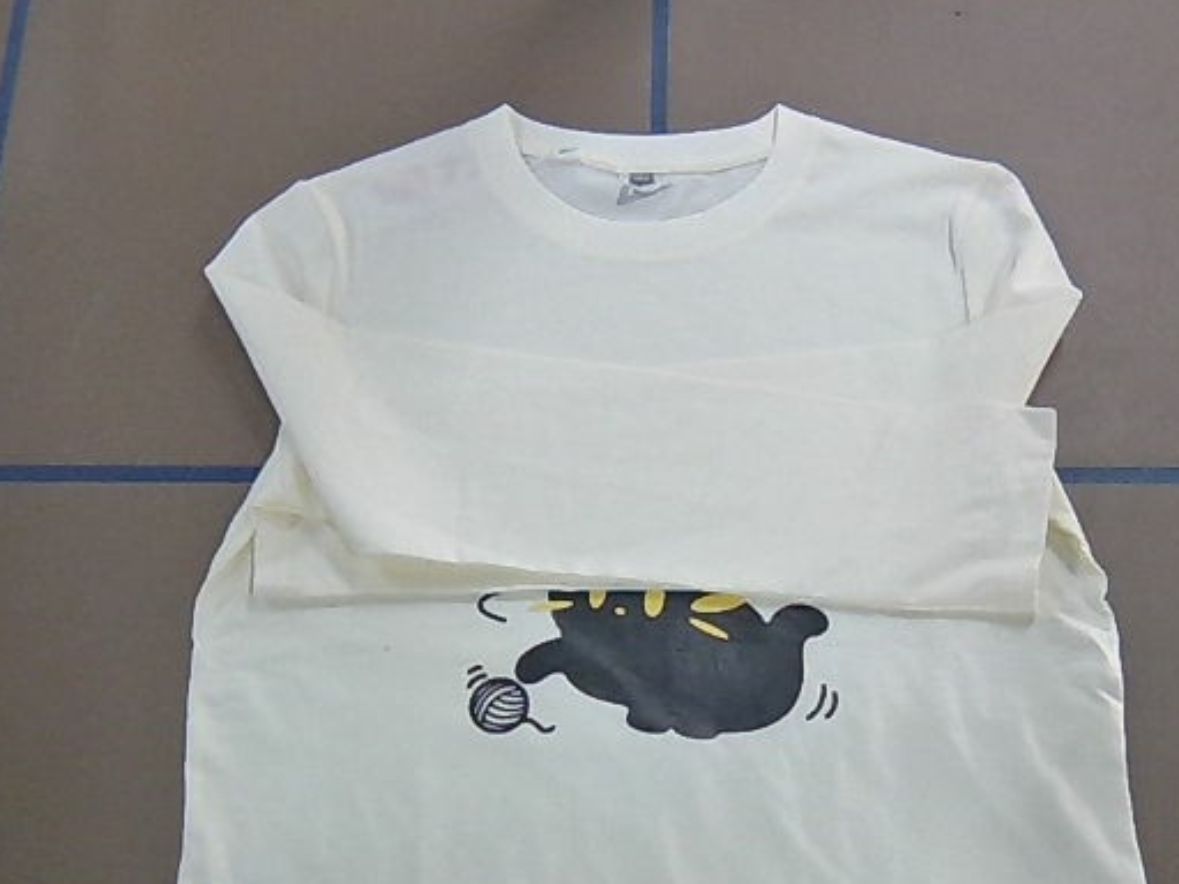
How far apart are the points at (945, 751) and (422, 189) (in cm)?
45.8
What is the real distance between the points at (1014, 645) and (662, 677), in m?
0.189
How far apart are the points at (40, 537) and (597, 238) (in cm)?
35.9
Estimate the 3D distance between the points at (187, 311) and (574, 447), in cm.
24.5
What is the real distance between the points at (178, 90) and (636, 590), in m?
0.439
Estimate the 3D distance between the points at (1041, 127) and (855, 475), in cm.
27.0
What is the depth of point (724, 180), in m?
0.965
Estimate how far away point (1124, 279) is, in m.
0.943
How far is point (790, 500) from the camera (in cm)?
88.8
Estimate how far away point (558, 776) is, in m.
0.833
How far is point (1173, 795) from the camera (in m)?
0.834
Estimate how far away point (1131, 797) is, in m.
0.833
